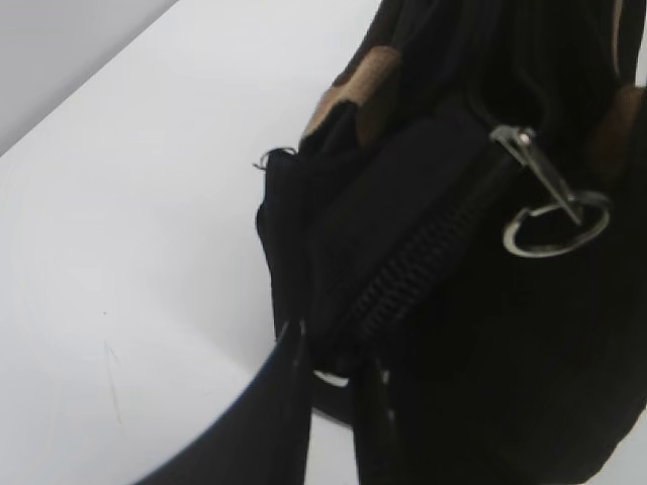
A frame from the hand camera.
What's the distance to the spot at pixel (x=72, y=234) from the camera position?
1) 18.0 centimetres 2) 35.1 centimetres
2
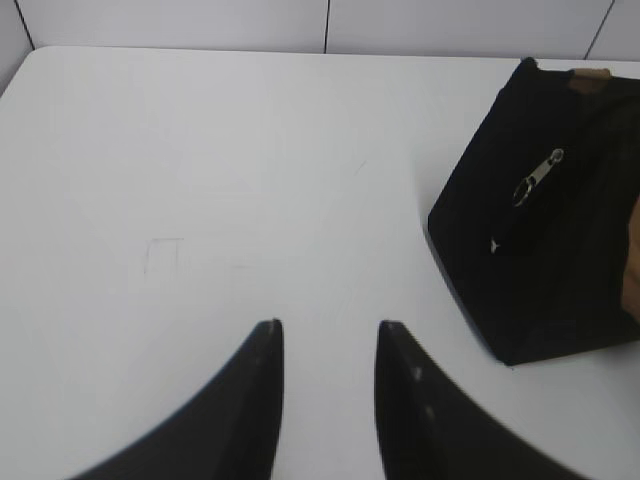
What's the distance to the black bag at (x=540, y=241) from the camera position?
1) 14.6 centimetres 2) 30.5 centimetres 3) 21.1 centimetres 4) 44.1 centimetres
2
